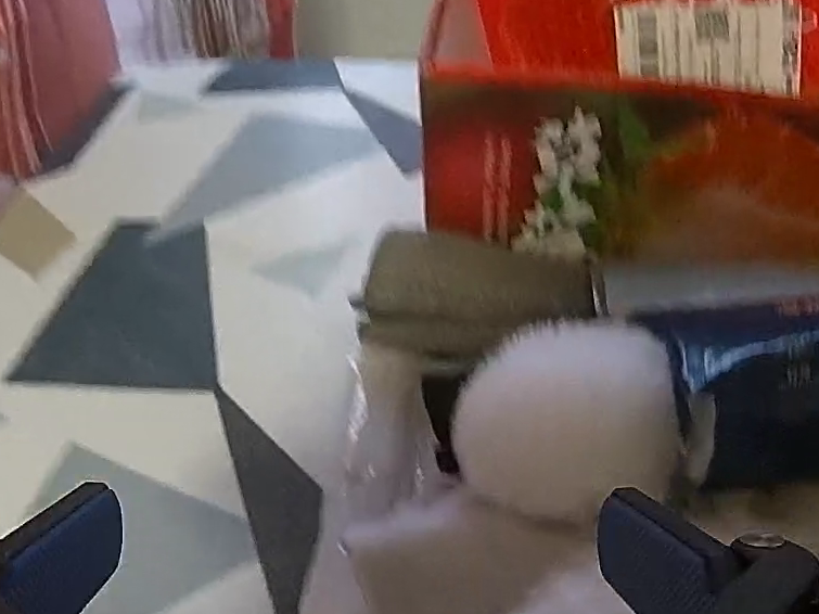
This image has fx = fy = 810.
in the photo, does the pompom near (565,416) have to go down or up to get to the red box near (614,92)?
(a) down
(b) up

b

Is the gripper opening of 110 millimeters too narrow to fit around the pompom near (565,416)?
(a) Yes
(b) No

b

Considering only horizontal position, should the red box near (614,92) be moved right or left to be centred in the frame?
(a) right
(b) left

b

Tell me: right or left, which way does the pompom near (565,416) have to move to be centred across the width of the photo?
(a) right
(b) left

b

